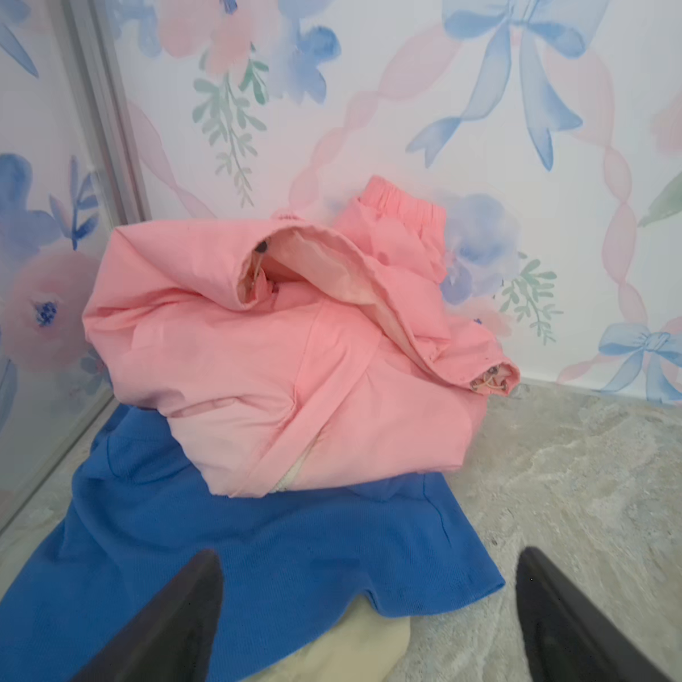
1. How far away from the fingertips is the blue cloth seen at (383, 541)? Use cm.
~24 cm.
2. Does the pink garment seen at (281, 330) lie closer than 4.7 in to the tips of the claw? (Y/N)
N.
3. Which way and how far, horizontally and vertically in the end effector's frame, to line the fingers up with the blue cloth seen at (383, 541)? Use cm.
1 cm right, 19 cm down.
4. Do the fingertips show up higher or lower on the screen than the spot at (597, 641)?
Higher.
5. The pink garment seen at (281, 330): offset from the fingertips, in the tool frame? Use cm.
7 cm left, 4 cm down, 22 cm forward.
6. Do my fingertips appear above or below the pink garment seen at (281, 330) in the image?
Below.
